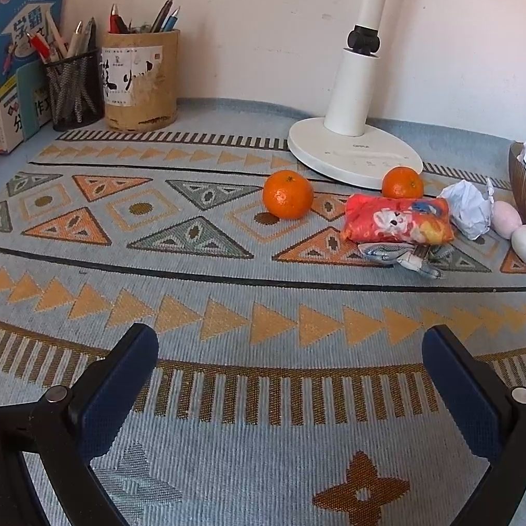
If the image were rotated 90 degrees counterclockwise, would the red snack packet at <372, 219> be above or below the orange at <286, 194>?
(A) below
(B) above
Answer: B
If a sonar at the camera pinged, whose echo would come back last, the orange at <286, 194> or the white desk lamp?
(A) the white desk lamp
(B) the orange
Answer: A
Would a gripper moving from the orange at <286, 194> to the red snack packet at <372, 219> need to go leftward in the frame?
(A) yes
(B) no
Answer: B
